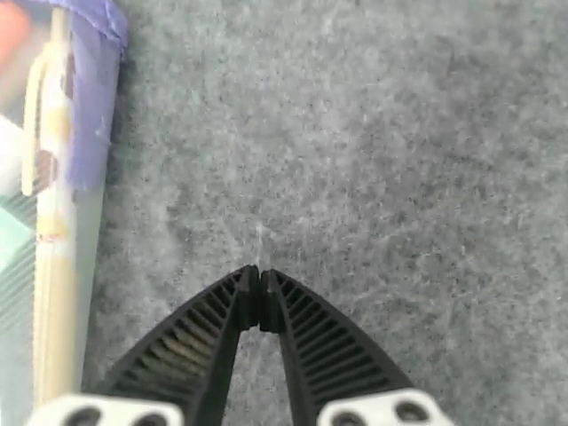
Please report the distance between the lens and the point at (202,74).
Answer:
~14.3 cm
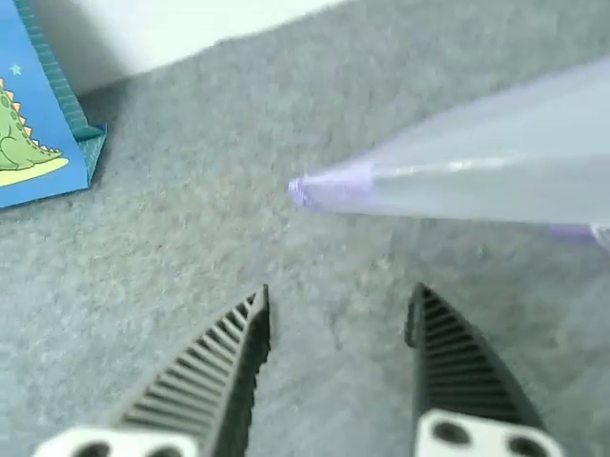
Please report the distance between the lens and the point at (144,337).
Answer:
~30.5 cm
